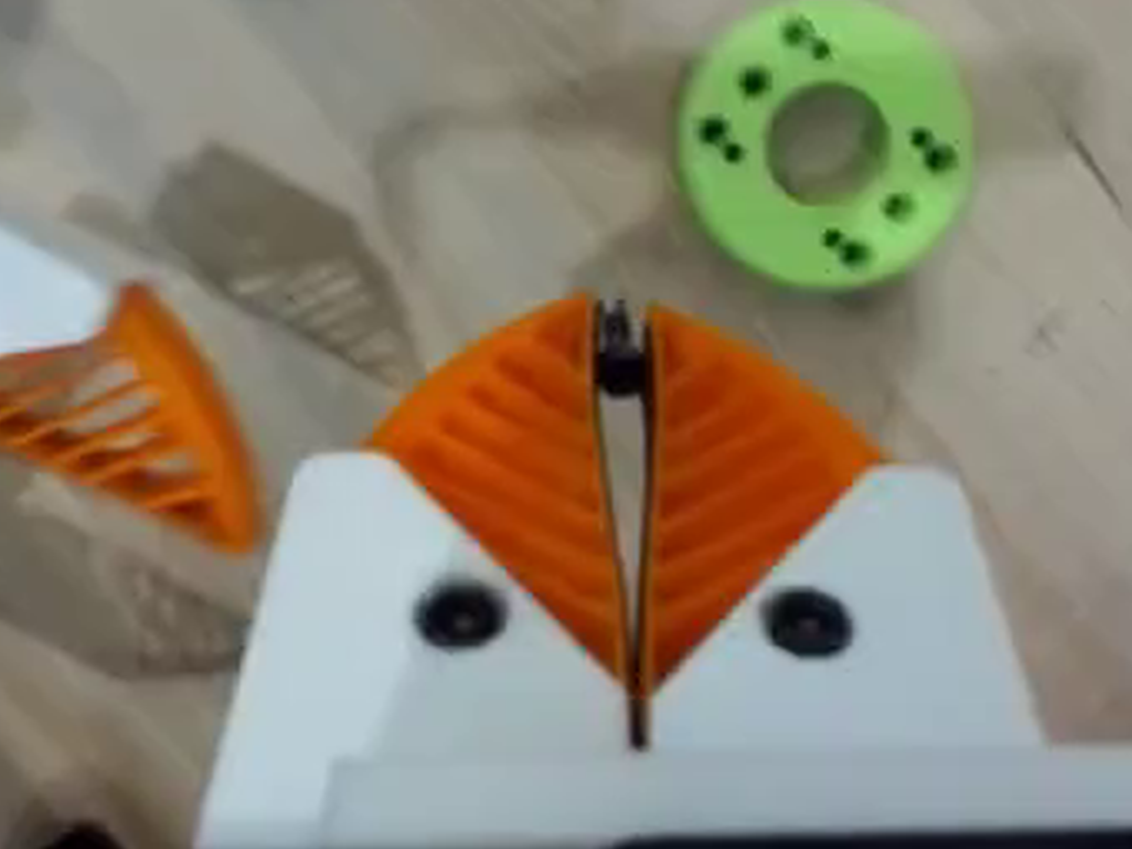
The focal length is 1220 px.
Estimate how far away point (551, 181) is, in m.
0.390
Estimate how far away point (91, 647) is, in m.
0.424
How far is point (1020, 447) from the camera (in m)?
0.402
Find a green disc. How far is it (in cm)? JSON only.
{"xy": [834, 244], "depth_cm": 37.5}
